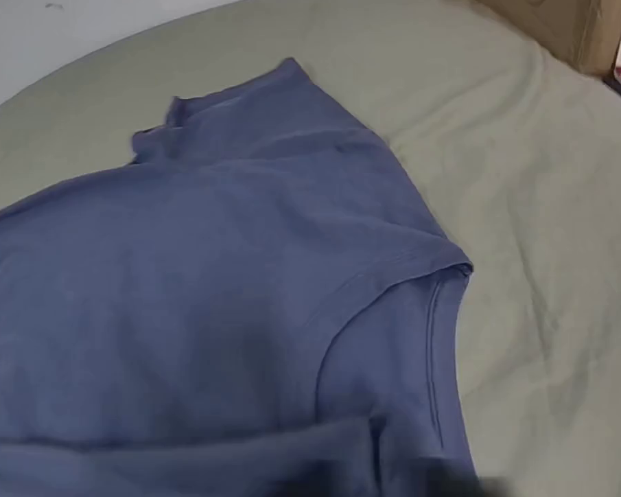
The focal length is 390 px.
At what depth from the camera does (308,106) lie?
37.6 cm

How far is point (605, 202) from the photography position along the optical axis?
24.3 cm

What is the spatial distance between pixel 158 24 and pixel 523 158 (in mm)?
907

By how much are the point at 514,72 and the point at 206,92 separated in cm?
36.3

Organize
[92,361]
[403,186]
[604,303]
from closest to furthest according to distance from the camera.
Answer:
[604,303], [92,361], [403,186]

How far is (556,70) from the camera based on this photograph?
39.2 cm

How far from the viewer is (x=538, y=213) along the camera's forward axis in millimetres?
245

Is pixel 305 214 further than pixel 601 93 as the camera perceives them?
No

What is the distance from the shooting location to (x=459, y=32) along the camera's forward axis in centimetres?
48.5

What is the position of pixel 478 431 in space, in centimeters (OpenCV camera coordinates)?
(8.1, 8.9, 16.3)

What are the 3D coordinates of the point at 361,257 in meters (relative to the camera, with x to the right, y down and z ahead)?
(0.031, 0.005, 0.238)

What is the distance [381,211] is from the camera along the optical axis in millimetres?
267

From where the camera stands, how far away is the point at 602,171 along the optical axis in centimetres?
26.5

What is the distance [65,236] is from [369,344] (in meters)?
0.295

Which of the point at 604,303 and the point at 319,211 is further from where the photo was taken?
the point at 319,211

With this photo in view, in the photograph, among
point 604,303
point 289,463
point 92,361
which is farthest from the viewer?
point 92,361

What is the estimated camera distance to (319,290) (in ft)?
0.749

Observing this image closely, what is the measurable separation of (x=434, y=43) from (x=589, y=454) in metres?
0.493

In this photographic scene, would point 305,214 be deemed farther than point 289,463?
Yes

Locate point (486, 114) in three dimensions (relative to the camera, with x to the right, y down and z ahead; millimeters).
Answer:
(158, -130, 329)

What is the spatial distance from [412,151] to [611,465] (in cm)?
26.3

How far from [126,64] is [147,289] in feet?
1.912

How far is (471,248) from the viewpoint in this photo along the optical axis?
0.771 feet
